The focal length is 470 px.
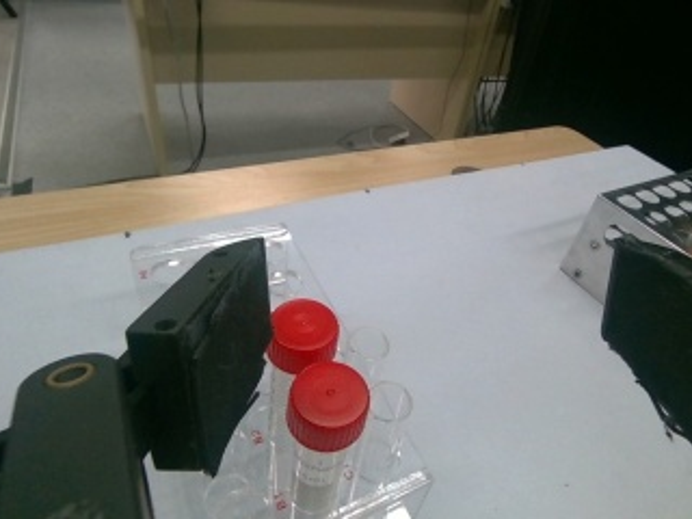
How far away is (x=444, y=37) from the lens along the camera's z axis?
63.97 inches

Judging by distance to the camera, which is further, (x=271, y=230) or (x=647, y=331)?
(x=271, y=230)

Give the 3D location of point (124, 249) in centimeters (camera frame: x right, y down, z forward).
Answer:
(-15.3, -0.7, 34.1)

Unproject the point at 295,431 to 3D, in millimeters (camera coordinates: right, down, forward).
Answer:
(-12, 43, 120)

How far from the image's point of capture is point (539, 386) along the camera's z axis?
0.928 feet

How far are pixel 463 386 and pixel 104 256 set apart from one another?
0.831ft

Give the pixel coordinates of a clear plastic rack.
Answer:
[284, 264]

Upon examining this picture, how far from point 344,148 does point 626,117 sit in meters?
1.073

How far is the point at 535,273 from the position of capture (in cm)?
36.7

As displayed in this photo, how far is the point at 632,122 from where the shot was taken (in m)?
1.135

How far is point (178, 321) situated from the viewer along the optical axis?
0.227 ft

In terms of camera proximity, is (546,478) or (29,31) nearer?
(546,478)

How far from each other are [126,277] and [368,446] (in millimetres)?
219

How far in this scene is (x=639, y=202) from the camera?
1.068 ft

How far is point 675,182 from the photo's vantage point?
359mm

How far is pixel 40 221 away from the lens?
0.386m

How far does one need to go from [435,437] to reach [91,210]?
327 millimetres

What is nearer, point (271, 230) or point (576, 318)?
point (271, 230)
